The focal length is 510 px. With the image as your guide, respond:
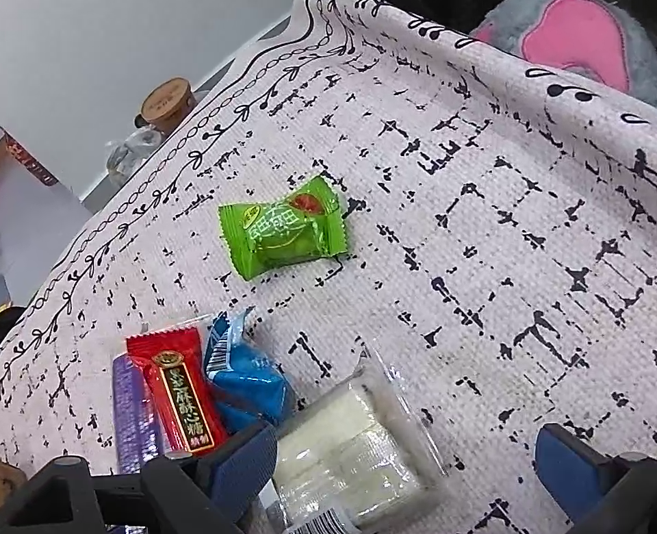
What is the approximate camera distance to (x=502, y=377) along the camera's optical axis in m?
0.17

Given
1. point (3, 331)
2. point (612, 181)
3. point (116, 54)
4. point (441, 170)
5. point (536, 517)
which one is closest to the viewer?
point (536, 517)

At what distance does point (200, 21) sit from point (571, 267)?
124.7 centimetres

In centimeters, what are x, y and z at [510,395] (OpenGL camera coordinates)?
(6.3, -4.5, -16.8)

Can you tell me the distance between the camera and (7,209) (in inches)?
66.62

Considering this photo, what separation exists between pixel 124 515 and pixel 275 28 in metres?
1.38

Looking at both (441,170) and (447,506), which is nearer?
(447,506)

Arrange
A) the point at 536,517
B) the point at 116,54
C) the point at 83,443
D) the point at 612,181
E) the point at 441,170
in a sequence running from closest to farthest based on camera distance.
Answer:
the point at 536,517, the point at 612,181, the point at 441,170, the point at 83,443, the point at 116,54

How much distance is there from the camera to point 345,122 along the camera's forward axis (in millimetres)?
276

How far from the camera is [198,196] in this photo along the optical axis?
30.8 centimetres

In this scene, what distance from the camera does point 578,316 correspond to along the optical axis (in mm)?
170

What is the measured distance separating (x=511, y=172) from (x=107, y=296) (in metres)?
0.25

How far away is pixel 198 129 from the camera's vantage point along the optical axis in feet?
1.14

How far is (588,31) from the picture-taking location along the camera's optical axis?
0.619ft

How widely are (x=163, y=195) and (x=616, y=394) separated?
292 mm

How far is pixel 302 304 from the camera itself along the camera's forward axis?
0.23 metres

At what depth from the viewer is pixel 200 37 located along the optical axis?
1198 millimetres

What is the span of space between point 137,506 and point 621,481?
0.291 feet

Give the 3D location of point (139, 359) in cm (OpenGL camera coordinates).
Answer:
(-8.2, -3.8, -20.8)

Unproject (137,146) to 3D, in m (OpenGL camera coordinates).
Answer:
(-0.451, 0.281, -1.116)

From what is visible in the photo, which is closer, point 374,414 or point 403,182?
point 374,414

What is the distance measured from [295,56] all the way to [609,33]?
0.22 meters

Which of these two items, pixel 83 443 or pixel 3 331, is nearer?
pixel 83 443
